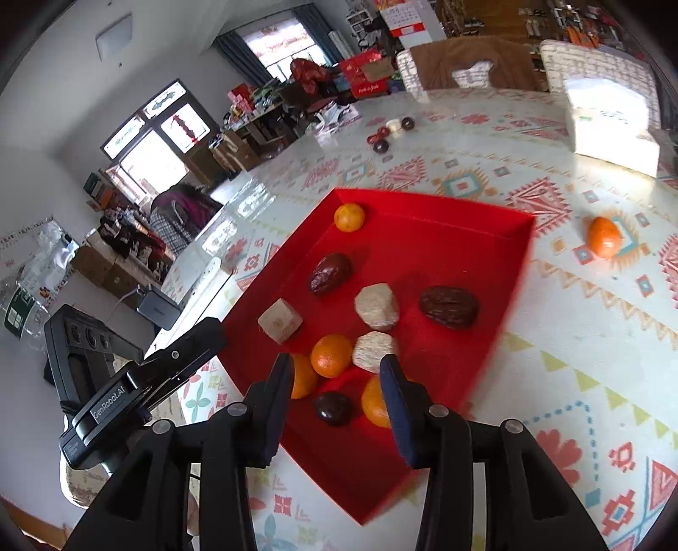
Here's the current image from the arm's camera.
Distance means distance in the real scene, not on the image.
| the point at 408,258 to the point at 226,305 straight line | 25.1 cm |
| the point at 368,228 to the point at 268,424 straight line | 24.3 cm |
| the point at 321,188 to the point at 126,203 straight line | 442.6 cm |
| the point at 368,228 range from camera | 28.0 cm |
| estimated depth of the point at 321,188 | 40.3 cm |
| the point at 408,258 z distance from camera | 22.9 cm |
